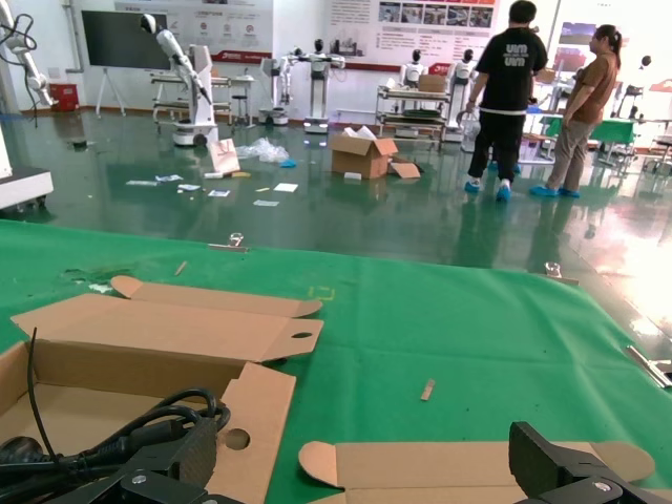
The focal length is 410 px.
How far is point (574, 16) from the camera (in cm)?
500.4
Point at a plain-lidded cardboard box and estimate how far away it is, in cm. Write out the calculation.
Location: (364, 156)
Opposite edges: (332, 154), (387, 159)
Apparent size = sqrt((387 - 332)**2 + (159 - 154)**2) = 55 px
Physical size ~ 57.7 cm
Depth = focal length * physical size / apparent size = 410 * 57.7 / 55 = 430.1 cm
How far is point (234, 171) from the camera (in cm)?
401.7
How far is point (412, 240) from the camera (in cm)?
288.8
